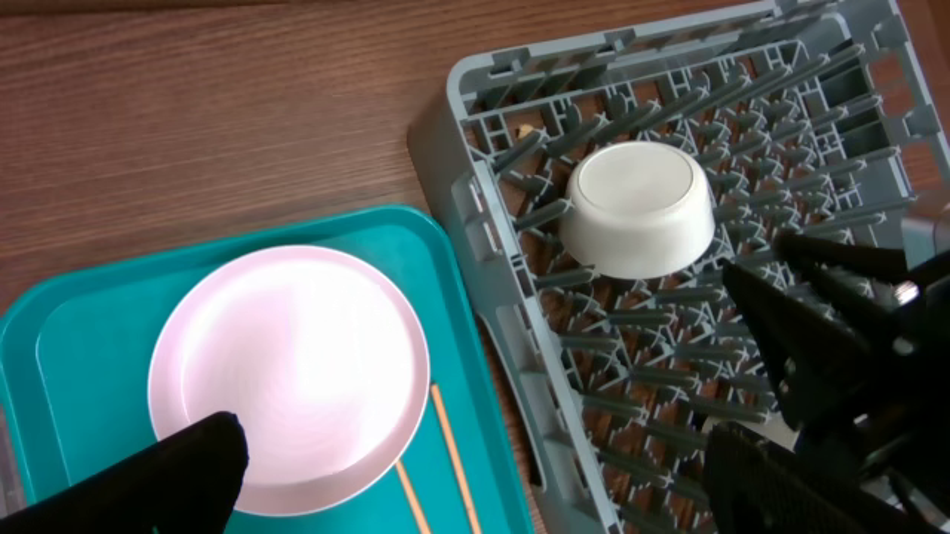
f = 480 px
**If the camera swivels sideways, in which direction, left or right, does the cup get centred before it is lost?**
Right

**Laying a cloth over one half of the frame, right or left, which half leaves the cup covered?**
Right

